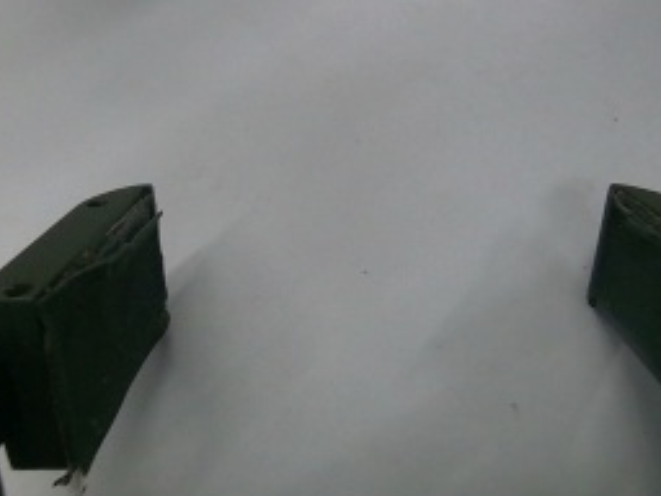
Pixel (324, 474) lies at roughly 93mm from the camera.
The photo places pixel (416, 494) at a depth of 91mm.
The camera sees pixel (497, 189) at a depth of 112mm.
